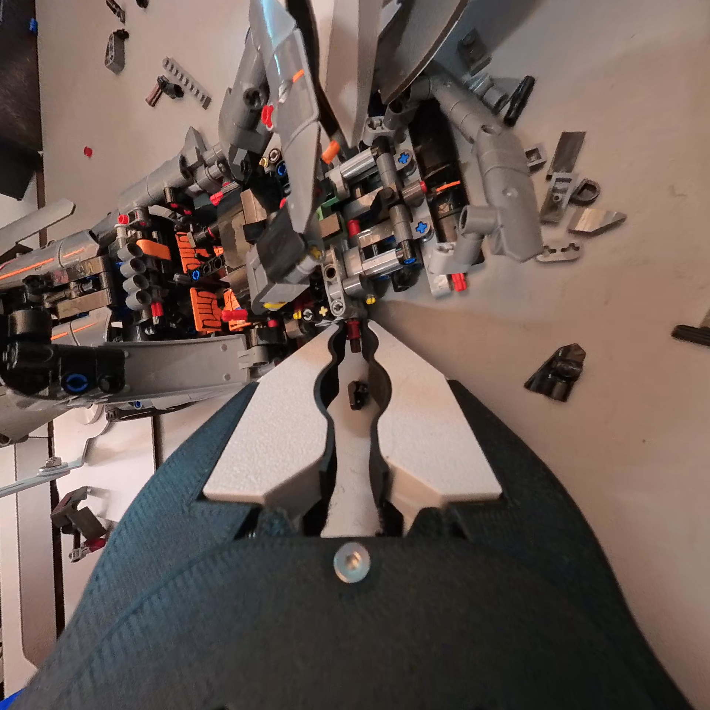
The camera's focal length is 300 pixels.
What distance is the red pin @ (354, 334) from the camera at (mm)?
132
What distance is the spot at pixel (538, 112) from the camera at (mm)?
119
What distance is the spot at pixel (249, 481) from the camera at (mm)?
66
What distance is the spot at pixel (594, 286) from the camera at (mm)?
112
